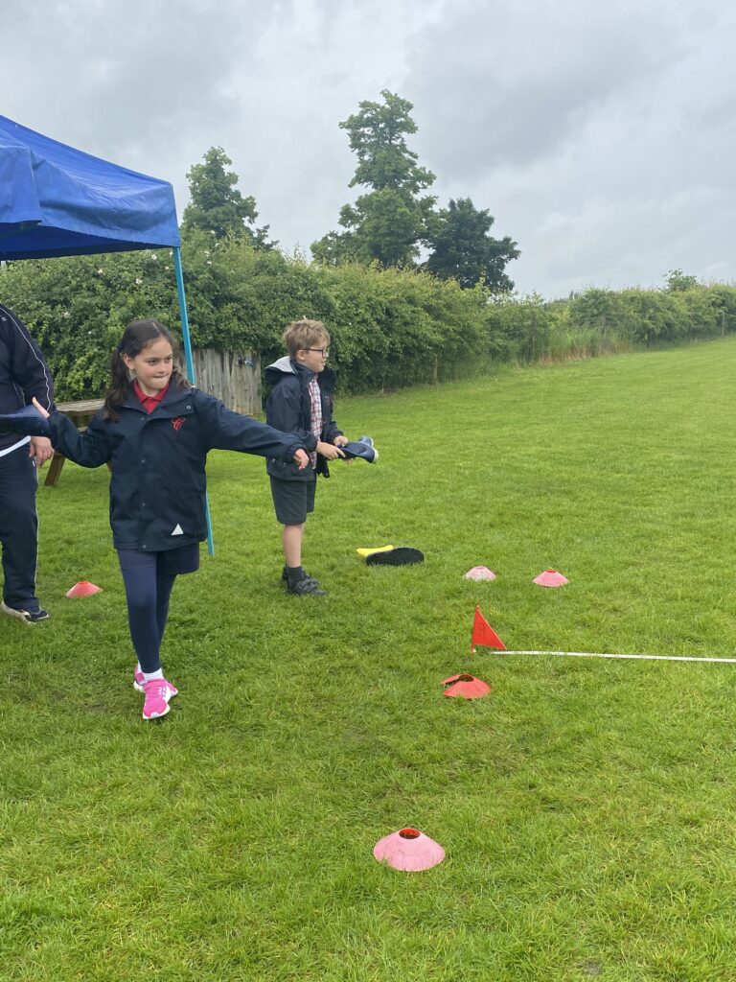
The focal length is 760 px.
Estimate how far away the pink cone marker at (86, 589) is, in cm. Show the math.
Opposite edges: (66, 595), (101, 588)
True size across the view ≈ 25.1 cm
Size in pixels = sqrt((101 - 66)^2 + (595 - 588)^2) = 36 px
Distance = focal length * true size / size in pixels = 760 * 25.1 / 36 = 529.9 cm
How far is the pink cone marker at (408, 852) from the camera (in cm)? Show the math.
Opposite edges: (372, 851), (445, 851)
True size across the view ≈ 24.1 cm
Size in pixels = 445 - 372 = 73 px
Distance = focal length * true size / size in pixels = 760 * 24.1 / 73 = 250.9 cm
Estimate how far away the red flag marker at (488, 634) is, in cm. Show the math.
Opposite edges: (477, 606), (477, 650)
True size across the view ≈ 24.3 cm
Size in pixels = 650 - 606 = 44 px
Distance = focal length * true size / size in pixels = 760 * 24.3 / 44 = 419.7 cm
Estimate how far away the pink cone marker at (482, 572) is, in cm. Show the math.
Opposite edges: (463, 577), (496, 577)
True size across the view ≈ 23.4 cm
Size in pixels = 496 - 463 = 33 px
Distance = focal length * true size / size in pixels = 760 * 23.4 / 33 = 538.9 cm
